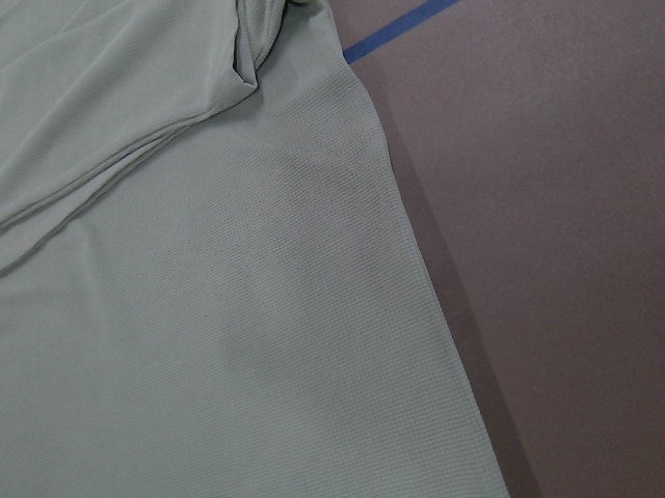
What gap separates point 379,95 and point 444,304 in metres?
0.120

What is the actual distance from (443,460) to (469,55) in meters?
0.203

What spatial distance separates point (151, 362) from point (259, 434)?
89mm

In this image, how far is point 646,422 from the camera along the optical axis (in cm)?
19.7

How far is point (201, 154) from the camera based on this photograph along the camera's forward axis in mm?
313

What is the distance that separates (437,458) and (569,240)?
0.390 ft

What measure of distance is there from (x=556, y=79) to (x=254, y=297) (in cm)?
19.5

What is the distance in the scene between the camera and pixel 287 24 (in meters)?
0.297

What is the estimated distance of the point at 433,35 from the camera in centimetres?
26.0

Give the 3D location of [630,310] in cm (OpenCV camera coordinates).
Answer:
(12.7, 2.7, 20.5)

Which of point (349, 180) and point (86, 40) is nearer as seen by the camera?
point (349, 180)

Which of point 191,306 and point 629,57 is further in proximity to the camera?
point 191,306

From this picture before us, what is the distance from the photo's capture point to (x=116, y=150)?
337 mm

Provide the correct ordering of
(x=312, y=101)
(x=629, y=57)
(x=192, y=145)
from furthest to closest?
(x=192, y=145) > (x=312, y=101) > (x=629, y=57)

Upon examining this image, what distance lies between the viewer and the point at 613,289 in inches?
8.21

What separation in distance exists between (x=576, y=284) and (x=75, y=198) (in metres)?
0.333

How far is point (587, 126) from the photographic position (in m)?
0.221

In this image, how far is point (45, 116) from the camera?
381mm

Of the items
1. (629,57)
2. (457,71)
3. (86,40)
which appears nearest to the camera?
(629,57)

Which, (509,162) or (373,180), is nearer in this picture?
(509,162)

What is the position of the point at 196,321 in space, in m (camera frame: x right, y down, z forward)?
(-0.084, 0.045, 0.296)

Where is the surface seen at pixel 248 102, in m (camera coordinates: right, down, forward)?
(-0.054, -0.092, 0.303)

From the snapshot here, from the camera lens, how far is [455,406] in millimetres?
227
